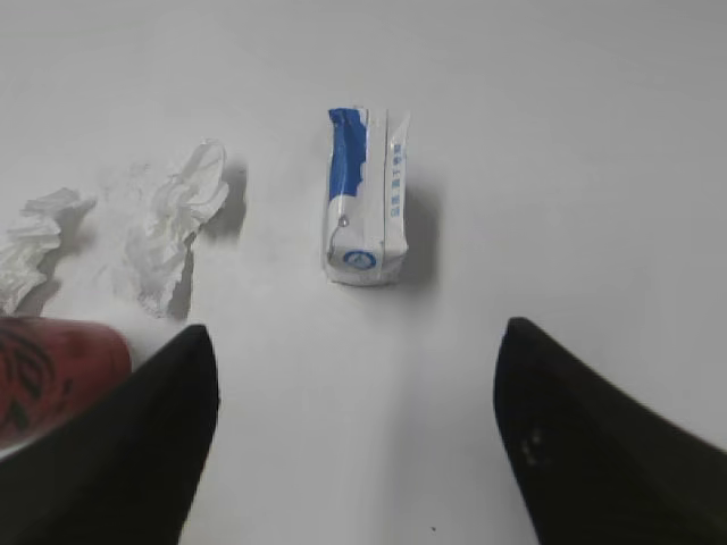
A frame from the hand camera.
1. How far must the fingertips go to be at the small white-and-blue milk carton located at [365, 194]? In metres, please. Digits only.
0.116
